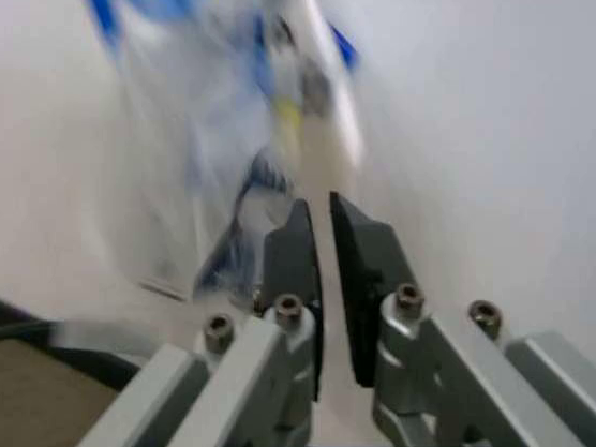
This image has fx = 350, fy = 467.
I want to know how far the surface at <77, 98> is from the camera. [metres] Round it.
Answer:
0.52 m
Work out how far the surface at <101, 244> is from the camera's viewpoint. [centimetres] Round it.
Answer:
56 cm
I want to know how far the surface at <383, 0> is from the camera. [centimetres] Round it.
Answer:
41 cm
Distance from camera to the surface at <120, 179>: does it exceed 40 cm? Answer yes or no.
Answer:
yes
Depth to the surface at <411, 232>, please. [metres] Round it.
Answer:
0.45 m
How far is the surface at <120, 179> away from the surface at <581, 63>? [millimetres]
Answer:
605 mm
